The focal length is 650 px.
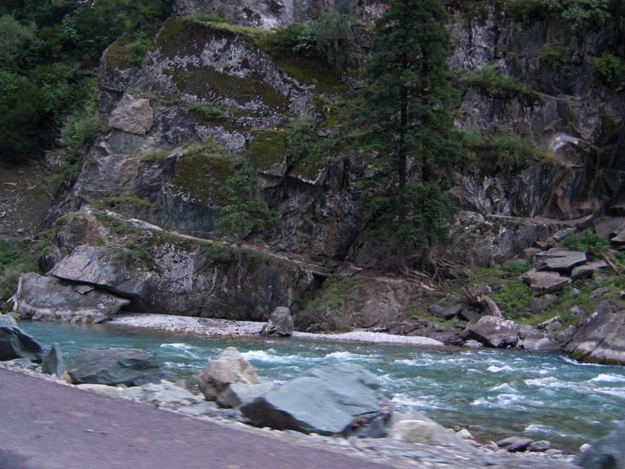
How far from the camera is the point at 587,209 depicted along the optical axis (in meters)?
29.2

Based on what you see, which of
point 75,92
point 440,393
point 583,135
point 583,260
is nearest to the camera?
point 440,393

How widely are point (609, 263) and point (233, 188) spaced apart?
14504 millimetres

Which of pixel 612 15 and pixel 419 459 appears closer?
pixel 419 459

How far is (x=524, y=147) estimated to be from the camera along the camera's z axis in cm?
2816

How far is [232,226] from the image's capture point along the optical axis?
25.4 meters

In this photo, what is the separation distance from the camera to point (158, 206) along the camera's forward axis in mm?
28284

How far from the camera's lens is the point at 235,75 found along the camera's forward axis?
31384 millimetres

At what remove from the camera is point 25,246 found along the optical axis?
114 ft

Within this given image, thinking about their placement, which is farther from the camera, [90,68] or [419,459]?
[90,68]

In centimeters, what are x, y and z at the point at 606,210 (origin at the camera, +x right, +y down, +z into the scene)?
(1342, -109, 2963)

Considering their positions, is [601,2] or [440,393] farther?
[601,2]

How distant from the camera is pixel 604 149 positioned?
29994 millimetres

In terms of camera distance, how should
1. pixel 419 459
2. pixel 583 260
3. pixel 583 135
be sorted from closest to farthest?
pixel 419 459, pixel 583 260, pixel 583 135

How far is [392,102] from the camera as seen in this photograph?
2545 centimetres

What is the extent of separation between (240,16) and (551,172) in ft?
58.7

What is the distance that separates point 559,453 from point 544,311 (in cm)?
1466

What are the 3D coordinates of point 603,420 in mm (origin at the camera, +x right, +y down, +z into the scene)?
(4610, 2946, 10317)

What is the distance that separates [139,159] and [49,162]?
12069 millimetres

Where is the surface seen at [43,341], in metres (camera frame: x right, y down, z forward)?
(-7.15, 2.84, 17.55)

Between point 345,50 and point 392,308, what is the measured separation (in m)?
13.7

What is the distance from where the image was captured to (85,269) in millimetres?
25837

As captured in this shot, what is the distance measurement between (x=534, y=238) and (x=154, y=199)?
54.0 ft
